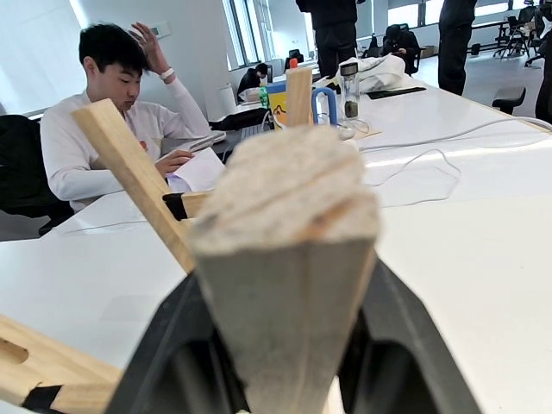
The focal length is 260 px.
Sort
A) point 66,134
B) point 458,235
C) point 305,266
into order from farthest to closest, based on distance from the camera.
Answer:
point 66,134 > point 458,235 > point 305,266

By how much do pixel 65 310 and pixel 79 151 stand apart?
628mm

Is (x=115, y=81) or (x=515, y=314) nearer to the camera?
(x=515, y=314)

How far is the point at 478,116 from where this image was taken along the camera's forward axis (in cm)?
73.4

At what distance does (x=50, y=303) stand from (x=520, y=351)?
588mm

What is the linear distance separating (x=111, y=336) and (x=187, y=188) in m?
0.377

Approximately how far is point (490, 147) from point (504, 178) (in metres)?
0.154

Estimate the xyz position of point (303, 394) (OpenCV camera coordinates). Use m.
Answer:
(0.006, 0.045, 0.067)

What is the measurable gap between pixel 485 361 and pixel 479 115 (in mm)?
781

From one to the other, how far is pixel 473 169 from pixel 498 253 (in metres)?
0.251

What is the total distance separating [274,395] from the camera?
67mm

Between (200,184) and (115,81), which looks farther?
(115,81)

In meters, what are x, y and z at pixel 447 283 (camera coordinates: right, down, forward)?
(0.185, 0.071, 0.292)

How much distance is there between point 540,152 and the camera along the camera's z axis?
499mm

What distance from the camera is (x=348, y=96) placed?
3.138 feet

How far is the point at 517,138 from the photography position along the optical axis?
0.569 m

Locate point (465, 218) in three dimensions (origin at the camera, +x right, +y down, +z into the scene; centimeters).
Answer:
(26.6, -0.1, 37.9)

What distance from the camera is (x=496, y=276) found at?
286 millimetres

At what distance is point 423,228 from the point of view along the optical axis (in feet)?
1.243

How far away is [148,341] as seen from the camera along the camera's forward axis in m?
0.058

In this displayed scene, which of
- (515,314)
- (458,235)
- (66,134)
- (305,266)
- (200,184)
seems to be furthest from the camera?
(66,134)

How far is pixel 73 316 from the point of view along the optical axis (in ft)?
1.211

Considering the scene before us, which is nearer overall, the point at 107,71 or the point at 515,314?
the point at 515,314
